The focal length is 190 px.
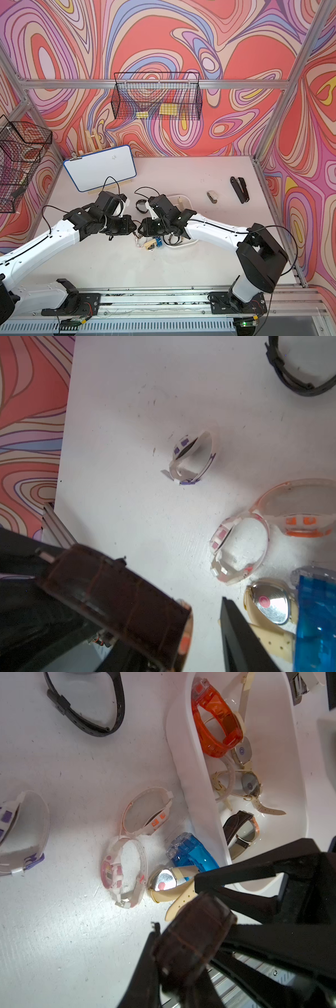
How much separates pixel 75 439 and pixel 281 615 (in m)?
0.477

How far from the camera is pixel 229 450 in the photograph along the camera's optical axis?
191 mm

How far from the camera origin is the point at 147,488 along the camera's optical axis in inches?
10.99

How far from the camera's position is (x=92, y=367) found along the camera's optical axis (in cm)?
38.9

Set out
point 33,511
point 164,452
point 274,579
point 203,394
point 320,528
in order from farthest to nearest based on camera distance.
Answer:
point 33,511, point 164,452, point 203,394, point 274,579, point 320,528

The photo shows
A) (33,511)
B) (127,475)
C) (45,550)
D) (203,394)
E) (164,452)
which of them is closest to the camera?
(45,550)

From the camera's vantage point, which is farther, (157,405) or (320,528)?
(157,405)

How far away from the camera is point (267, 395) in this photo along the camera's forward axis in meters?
0.163

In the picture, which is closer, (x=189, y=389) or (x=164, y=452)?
(x=189, y=389)

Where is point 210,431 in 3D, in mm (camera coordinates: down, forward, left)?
(-76, 206, -48)

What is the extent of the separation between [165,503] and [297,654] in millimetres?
191

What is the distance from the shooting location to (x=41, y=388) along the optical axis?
0.472 m

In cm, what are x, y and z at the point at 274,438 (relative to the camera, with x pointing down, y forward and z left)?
(-5.6, 16.0, -9.6)

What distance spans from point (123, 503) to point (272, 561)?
0.237 metres

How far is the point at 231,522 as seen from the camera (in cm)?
18.8

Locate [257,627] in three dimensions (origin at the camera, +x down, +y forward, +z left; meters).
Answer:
(0.080, 0.124, -0.063)

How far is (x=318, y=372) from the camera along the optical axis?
0.136 meters

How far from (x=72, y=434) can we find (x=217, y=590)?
1.431 ft

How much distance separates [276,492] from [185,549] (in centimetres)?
12.3

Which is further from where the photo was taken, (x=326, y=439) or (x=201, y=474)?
(x=201, y=474)

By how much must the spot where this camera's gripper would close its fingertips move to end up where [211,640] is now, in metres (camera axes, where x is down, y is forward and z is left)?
(0.094, 0.114, -0.038)

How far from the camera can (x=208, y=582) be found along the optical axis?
210 mm

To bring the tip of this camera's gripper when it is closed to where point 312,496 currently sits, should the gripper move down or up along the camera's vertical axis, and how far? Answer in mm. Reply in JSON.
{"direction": "up", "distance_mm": 57}

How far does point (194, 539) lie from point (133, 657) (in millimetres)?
165

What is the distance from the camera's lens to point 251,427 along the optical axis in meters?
0.174

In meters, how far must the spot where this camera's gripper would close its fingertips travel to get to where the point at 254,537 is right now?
0.109

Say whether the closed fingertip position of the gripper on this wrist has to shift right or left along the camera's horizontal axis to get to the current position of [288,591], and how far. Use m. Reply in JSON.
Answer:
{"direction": "right", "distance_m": 0.093}
